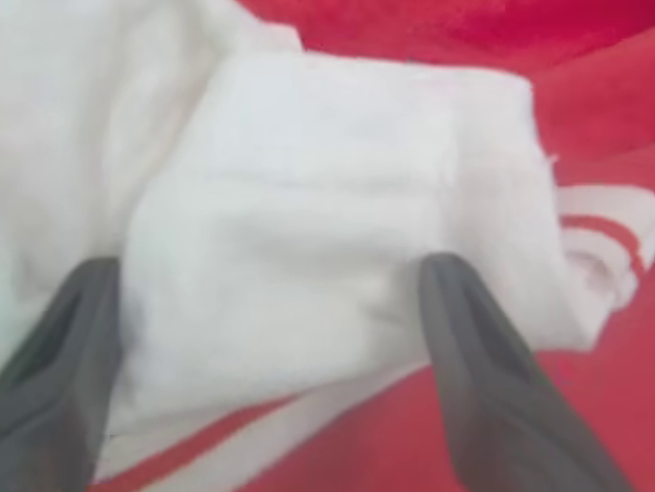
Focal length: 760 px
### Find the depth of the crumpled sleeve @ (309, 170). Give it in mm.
The camera is 110 millimeters from the crumpled sleeve @ (309, 170).

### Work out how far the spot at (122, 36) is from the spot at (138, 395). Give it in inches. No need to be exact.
Straight line: 2 inches.

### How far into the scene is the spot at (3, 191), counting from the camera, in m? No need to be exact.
Depth: 0.11 meters.

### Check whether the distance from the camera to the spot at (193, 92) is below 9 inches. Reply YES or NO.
YES

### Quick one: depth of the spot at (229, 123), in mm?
Looks like 111 millimeters.

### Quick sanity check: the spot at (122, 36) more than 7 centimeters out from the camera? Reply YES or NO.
YES

